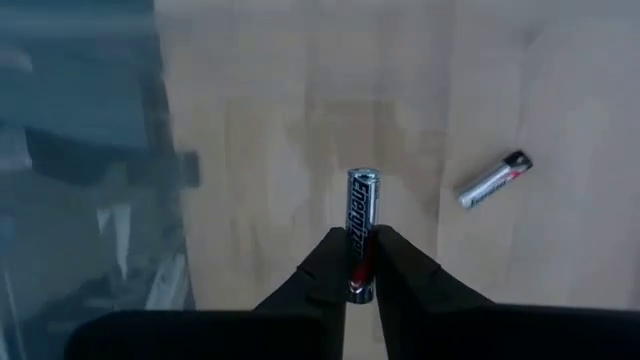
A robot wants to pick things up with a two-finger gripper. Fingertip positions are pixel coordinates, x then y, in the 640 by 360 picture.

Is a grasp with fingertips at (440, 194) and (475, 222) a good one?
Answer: No

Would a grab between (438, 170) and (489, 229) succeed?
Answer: No

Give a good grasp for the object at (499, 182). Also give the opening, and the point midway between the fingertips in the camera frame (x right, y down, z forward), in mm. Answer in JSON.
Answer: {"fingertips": [[441, 222], [545, 134]], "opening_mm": 83, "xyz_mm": [110, -1, 211]}

